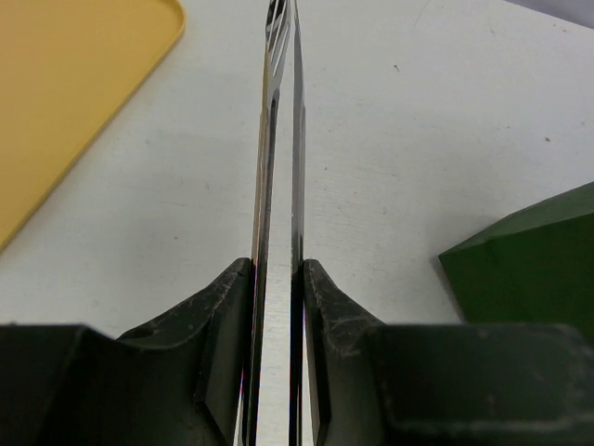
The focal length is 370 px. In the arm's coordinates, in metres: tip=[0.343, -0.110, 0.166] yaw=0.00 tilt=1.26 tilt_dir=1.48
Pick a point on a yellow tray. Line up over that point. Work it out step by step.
Yellow tray: pixel (75, 56)
Going straight down, the gripper lands at: (231, 314)
Gap right in the image ≈ -0.152 m
Gap up in the image ≈ 0.218 m
Image right, in the arm's axes = (cos(yaw), sin(yaw)) = (cos(0.00), sin(0.00)) = (1.000, 0.000)
Image up, in the arm's axes = (-sin(yaw), cos(yaw)) = (0.000, 1.000)
Move = gap right × image right + gap up × image up = -0.152 × (1.000, 0.000) + 0.218 × (0.000, 1.000) = (-0.152, 0.218) m
Goal = tip + move = (0.343, -0.110) + (-0.152, 0.218) = (0.191, 0.108) m
Length of the move = √((-0.152)² + 0.218²) = 0.266 m
Lined up already (within 0.02 m)? 0.266 ≥ 0.02, so no
